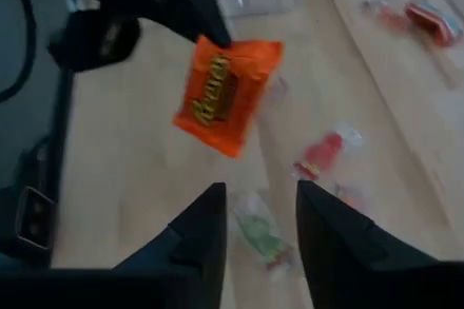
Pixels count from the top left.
The orange wrapper near 231,71 length?
A: 6.4 cm
B: 3.1 cm
-> A
Before I do anything, I need to know how wide the orange wrapper near 231,71 is.
A: 4.3 cm
B: 8.0 cm
C: 1.2 cm
D: 2.3 cm
-> A
